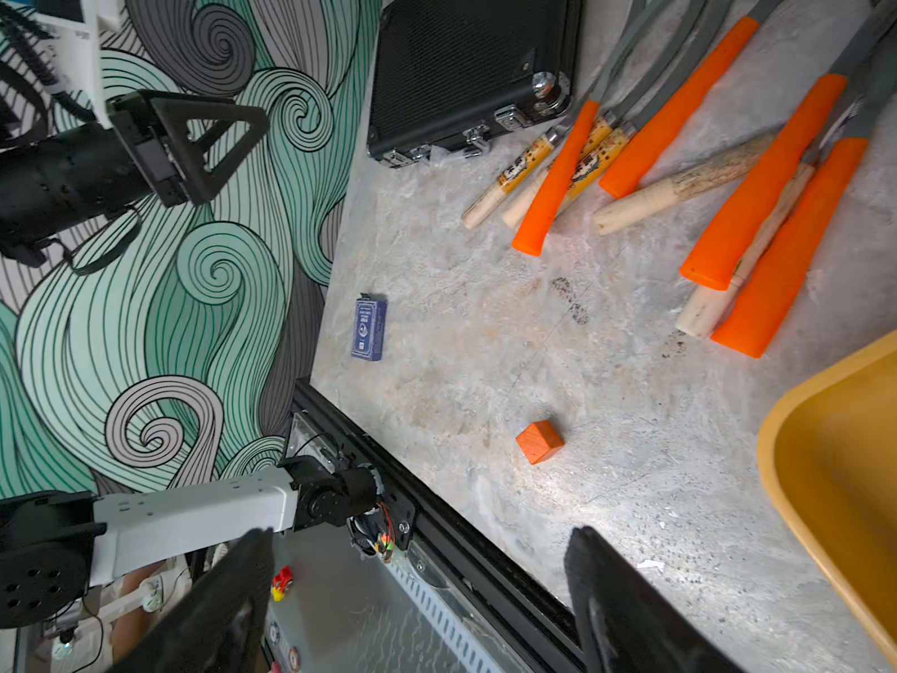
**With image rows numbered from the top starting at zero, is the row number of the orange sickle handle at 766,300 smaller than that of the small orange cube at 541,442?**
yes

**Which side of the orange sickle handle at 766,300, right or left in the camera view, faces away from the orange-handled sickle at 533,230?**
right

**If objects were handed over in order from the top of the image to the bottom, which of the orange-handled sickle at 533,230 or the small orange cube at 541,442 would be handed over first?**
the orange-handled sickle

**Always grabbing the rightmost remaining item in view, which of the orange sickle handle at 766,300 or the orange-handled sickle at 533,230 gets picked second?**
the orange-handled sickle

